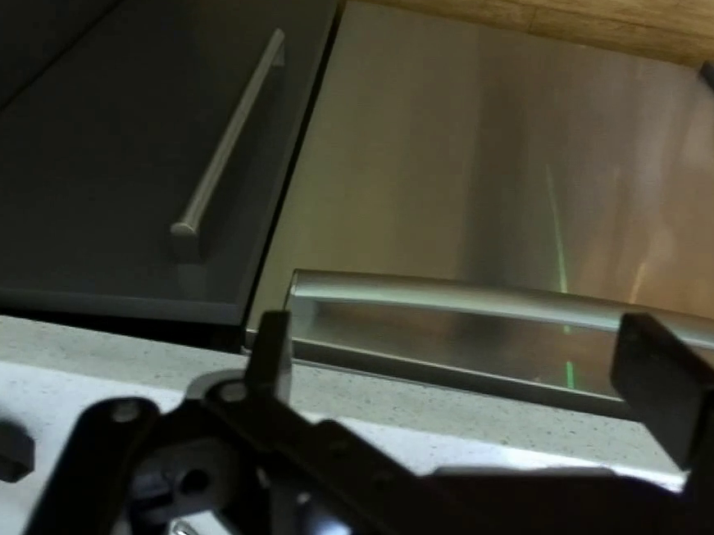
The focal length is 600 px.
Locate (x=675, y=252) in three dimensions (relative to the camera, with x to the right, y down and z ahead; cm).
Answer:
(29.8, -1.4, 57.8)

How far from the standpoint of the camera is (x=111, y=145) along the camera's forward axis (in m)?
0.510

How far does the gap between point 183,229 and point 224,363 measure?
0.090 meters

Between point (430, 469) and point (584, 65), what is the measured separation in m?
0.766

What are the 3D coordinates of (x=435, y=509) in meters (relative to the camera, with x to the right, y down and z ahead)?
(0.010, 0.031, 0.077)

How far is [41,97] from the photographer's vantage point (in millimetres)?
561

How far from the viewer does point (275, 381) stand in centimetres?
12.6

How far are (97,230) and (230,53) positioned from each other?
0.326 meters

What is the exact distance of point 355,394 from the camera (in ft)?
1.229

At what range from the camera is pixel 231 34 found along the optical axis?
711mm

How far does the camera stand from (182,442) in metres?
0.110

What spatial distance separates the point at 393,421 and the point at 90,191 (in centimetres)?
29.0

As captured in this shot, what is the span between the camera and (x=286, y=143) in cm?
52.7

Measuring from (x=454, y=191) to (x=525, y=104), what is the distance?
0.260m

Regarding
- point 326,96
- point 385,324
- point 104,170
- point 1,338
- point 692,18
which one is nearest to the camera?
point 1,338

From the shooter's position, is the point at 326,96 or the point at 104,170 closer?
the point at 104,170

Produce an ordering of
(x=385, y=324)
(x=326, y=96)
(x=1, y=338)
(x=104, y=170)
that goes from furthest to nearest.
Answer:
(x=326, y=96), (x=104, y=170), (x=385, y=324), (x=1, y=338)

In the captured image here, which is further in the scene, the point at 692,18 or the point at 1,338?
the point at 692,18

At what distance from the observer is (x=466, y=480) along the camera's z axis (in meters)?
0.095

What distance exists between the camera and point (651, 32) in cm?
105.8

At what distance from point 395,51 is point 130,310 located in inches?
23.96

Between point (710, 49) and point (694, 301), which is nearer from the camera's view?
point (694, 301)

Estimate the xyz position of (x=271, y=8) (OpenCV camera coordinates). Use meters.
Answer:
(-0.112, -0.339, 0.779)
